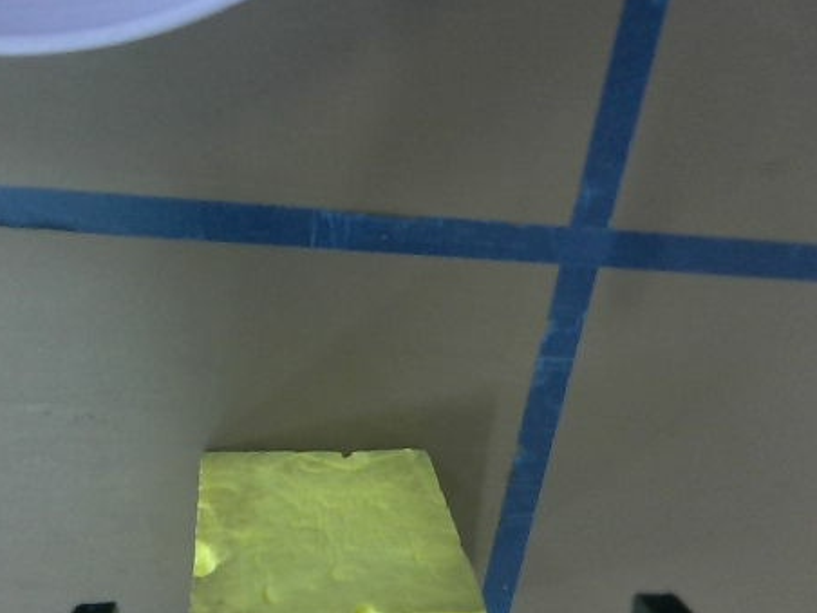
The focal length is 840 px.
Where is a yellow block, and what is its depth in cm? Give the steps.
Pixel: (335, 595)
Endpoints: (190, 598), (481, 598)
Apparent size = 481 − 190 = 291 px
Real size ≈ 5.9 cm
Distance = focal length × real size / apparent size = 840 × 5.9 / 291 = 17.0 cm
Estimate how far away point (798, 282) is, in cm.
21.2
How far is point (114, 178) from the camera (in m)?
0.189
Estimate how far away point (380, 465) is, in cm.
21.4
